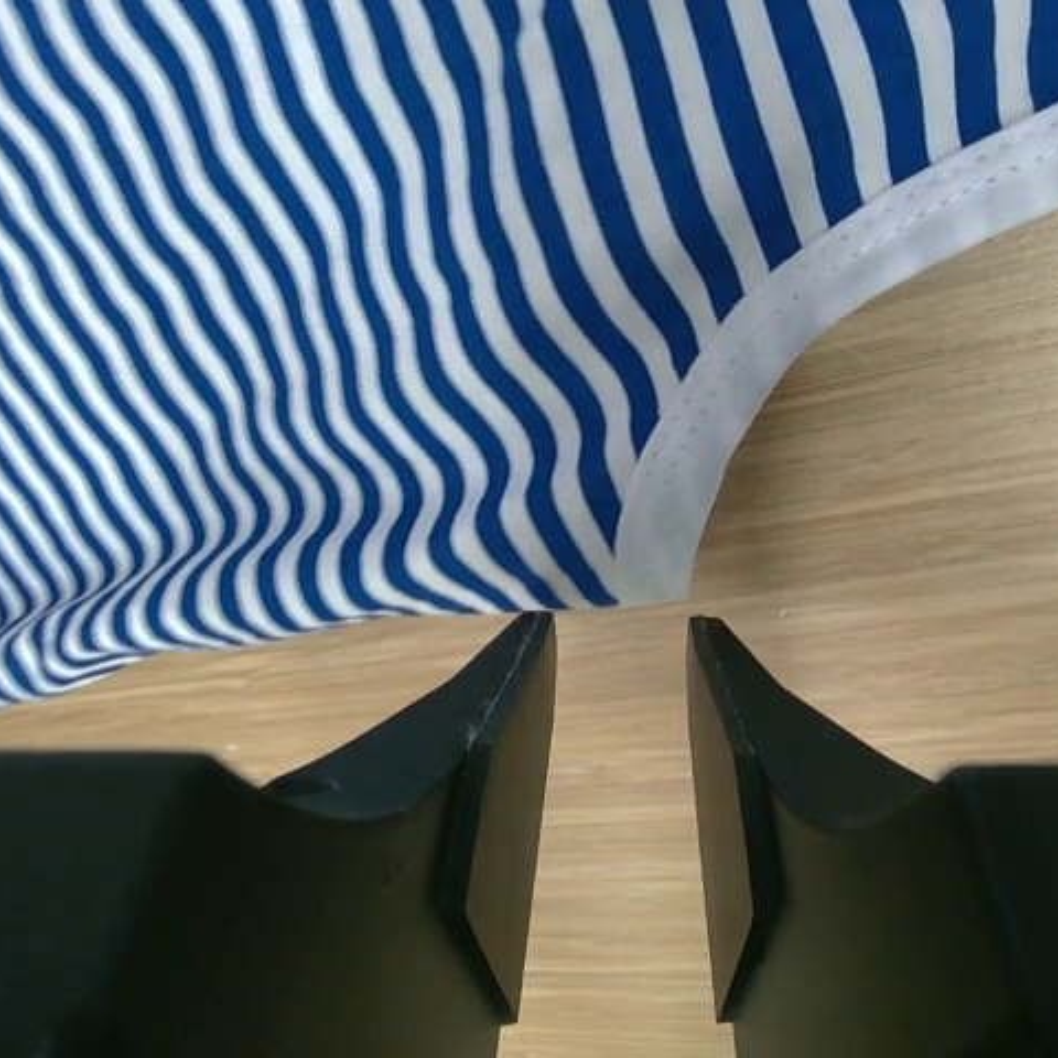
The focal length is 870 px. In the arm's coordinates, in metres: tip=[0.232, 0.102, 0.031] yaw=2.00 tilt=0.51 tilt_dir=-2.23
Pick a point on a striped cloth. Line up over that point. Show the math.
Striped cloth: at (327, 298)
Going straight down, the gripper lands at: (626, 610)
Gap right in the image ~ -0.055 m
Gap up in the image ~ 0.052 m
Image right, in the arm's axes = (cos(yaw), sin(yaw)) = (cos(2.00), sin(2.00)) = (-0.416, 0.909)
Image up, in the arm's axes = (-sin(yaw), cos(yaw)) = (-0.909, -0.416)
Move = gap right * image right + gap up * image up = -0.055 * (-0.416, 0.909) + 0.052 * (-0.909, -0.416) = (-0.024, -0.072) m
Goal = tip + move = (0.232, 0.102) + (-0.024, -0.072) = (0.208, 0.030) m
Distance to move = sqrt((-0.024)**2 + (-0.072)**2) = 0.076 m
Lined up before moving (within 0.02 m)? 0.076 >= 0.02, so no
